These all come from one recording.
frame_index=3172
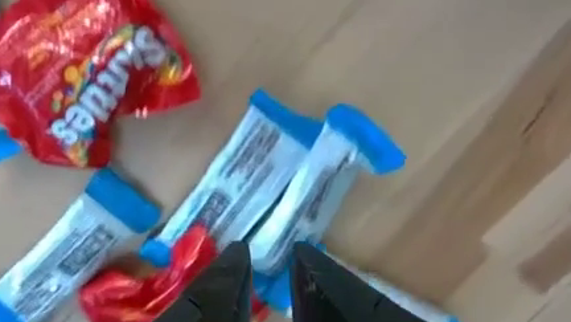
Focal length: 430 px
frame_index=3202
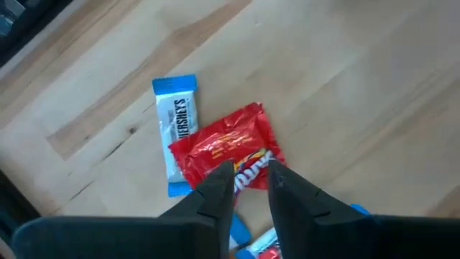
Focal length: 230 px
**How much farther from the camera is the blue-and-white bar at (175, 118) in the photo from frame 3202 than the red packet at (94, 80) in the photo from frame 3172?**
1.0 in

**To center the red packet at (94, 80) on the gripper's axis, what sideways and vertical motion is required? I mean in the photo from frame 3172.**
Left by 2.5 in / up by 1.5 in

